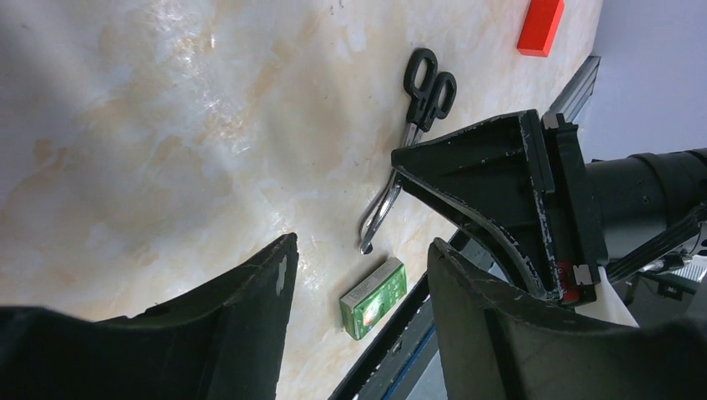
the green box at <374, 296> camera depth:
10 inches
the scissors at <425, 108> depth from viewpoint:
10 inches
